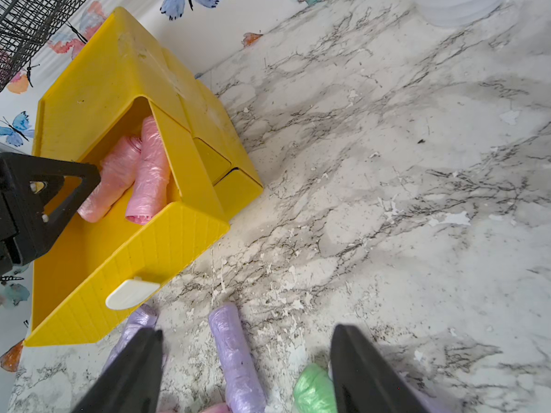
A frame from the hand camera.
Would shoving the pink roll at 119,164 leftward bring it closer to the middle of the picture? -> no
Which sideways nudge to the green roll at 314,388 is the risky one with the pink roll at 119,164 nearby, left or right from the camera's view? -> left
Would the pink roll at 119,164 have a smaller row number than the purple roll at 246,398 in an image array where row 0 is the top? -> yes
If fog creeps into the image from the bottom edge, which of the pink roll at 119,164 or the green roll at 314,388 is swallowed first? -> the green roll
